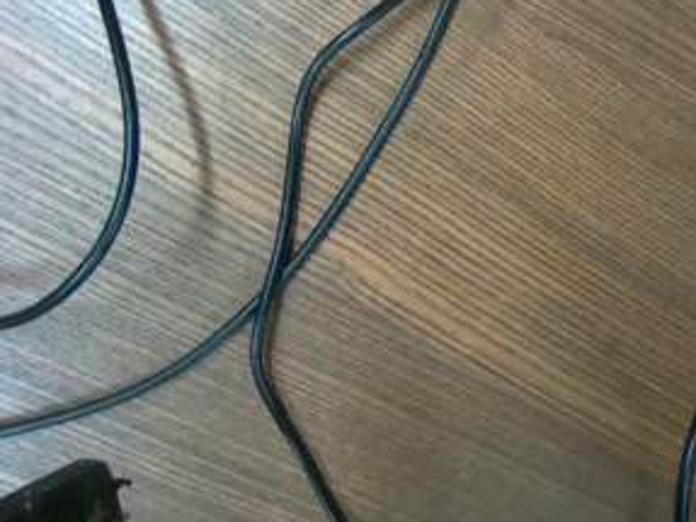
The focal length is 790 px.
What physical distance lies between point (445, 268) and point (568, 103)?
2.52 inches

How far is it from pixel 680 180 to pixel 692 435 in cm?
8.6

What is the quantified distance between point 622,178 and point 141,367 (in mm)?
158

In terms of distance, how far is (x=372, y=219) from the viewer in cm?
24.3

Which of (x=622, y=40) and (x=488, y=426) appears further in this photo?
(x=488, y=426)

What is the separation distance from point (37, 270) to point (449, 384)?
126mm

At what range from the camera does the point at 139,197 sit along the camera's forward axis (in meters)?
0.244

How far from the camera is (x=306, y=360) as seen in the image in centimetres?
25.1

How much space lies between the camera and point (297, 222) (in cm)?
24.3

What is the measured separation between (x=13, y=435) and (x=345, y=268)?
109 millimetres

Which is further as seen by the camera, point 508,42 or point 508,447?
point 508,447

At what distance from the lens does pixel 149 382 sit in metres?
0.252

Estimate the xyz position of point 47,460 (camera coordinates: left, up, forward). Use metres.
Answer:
(0.087, -0.059, 0.258)

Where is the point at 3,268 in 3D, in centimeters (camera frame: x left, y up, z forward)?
(9.6, -0.2, 24.9)

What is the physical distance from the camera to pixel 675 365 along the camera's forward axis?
0.811 feet

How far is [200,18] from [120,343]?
0.322ft

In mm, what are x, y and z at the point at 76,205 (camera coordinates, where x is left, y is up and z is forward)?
(76, 16, 245)

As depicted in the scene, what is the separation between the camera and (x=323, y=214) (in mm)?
243

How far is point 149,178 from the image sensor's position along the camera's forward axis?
0.243m

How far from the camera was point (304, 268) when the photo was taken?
246mm
